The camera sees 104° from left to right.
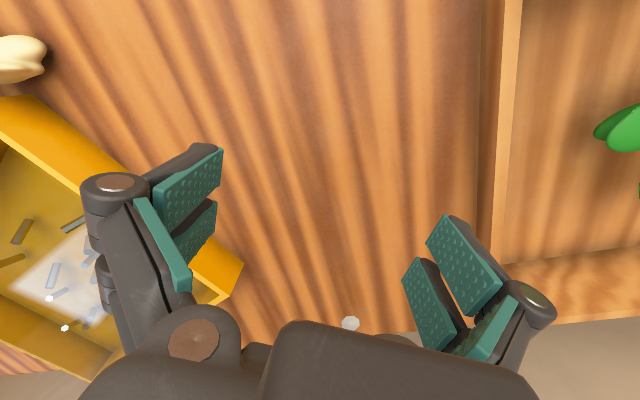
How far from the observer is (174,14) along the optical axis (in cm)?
23.3

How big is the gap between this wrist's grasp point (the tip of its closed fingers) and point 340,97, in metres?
0.171

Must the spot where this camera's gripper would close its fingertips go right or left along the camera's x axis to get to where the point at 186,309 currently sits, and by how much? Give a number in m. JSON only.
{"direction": "left", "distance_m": 0.028}

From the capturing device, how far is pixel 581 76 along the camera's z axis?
0.758 feet

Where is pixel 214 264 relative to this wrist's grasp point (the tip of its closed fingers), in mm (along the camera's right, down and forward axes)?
(-143, 74, 201)

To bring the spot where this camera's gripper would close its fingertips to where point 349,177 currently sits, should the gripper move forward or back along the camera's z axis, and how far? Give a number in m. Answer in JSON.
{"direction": "forward", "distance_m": 0.166}

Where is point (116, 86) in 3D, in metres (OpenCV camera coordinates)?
(-0.215, -0.120, 0.266)

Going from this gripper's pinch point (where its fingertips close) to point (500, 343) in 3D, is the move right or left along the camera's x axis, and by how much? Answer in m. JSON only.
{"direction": "right", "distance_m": 0.045}

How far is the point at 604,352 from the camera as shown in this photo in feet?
3.413

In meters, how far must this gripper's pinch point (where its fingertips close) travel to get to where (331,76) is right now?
0.177

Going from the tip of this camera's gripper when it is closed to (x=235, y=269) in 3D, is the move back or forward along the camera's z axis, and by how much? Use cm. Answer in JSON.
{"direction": "forward", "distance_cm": 22.4}

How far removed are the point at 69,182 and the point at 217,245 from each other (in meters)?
0.171

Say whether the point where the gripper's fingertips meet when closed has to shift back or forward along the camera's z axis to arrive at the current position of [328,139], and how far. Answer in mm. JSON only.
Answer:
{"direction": "forward", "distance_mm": 145}

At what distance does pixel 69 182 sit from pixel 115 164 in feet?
0.182

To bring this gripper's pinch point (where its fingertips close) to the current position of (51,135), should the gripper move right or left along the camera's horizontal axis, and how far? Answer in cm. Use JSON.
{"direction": "left", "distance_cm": 28.6}

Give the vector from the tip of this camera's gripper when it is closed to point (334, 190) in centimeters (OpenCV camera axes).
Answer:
(1.6, -2.4, 17.6)

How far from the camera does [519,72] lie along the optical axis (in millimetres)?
232

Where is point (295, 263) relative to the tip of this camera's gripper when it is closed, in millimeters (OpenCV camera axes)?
(-38, 82, 238)

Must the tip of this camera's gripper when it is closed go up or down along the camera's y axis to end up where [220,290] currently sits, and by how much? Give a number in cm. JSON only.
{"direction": "down", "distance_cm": 10.4}

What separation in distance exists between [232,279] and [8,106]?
293 millimetres
